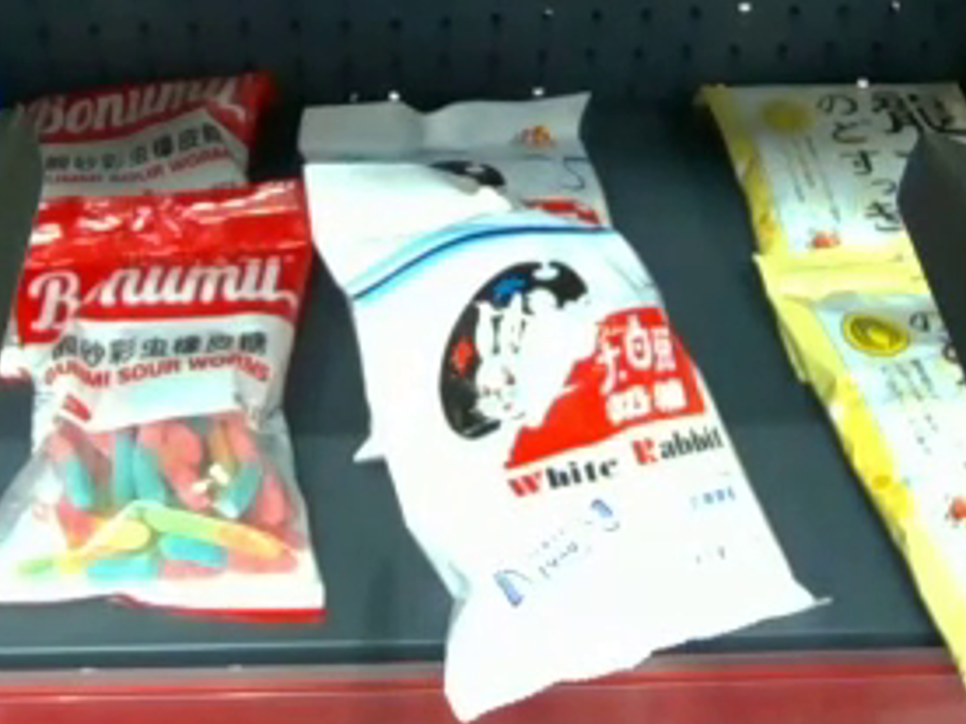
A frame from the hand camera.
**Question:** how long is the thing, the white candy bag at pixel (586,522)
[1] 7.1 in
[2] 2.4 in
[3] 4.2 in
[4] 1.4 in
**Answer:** 1

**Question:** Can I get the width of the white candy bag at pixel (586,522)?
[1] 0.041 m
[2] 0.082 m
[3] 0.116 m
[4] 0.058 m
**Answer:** 3

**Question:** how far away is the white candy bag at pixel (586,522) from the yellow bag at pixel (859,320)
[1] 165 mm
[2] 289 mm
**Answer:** 1

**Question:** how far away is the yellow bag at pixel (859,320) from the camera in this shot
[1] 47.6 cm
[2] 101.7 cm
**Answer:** 1

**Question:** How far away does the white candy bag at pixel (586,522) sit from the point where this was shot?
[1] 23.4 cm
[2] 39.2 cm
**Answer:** 2

